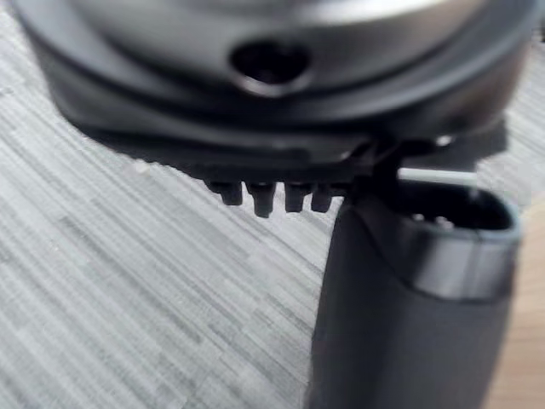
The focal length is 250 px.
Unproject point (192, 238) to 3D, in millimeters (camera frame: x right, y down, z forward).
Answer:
(-210, 40, 579)

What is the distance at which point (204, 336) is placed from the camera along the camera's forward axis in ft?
1.62

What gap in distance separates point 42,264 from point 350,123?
0.67 meters

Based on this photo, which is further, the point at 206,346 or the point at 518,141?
the point at 518,141

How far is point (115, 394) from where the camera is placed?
1.392 ft

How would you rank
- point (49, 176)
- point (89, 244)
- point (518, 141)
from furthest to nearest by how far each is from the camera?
point (518, 141) → point (49, 176) → point (89, 244)

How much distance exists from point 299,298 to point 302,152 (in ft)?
1.82

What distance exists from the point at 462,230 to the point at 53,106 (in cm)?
93.9

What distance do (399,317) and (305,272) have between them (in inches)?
22.11

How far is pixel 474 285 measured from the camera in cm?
4.3

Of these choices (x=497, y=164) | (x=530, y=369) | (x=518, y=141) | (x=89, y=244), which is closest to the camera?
(x=530, y=369)

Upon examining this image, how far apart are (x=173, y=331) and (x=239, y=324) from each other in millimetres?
126

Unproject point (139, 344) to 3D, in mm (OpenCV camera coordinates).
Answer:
(-266, 226, 464)

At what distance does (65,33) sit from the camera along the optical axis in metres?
0.04

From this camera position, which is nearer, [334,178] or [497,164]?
[334,178]

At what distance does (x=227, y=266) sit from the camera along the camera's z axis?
22.26 inches

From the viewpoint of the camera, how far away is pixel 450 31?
34 millimetres

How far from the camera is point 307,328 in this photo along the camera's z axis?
1.771 feet

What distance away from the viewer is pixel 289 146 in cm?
4.2

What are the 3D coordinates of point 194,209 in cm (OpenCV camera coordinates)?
(-21.8, -2.8, 61.2)

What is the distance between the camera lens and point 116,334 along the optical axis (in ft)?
1.52

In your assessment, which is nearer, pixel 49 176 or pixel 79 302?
pixel 79 302

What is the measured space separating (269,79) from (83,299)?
0.60 meters
